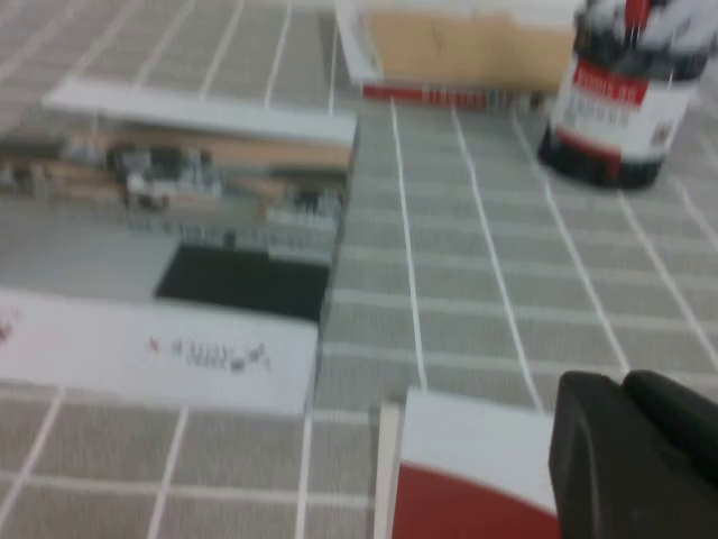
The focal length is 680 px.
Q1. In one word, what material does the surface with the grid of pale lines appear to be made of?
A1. Tile

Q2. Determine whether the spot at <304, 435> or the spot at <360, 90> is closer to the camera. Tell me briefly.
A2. Should be the spot at <304, 435>.

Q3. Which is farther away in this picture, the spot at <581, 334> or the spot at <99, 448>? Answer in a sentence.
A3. The spot at <581, 334>, it's more distant.

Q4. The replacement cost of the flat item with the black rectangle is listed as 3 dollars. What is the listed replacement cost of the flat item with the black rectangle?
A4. 3 dollars

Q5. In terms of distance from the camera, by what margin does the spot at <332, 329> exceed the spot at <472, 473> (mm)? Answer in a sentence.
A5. It's 64 mm farther away.

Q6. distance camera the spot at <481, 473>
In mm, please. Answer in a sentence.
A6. It's roughly 259 mm from the lens.

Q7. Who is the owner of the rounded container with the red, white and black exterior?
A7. The photo does not show who owns the container.

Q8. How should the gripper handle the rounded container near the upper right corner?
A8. It should grasp the container gently around its sides and keep it upright while lifting.

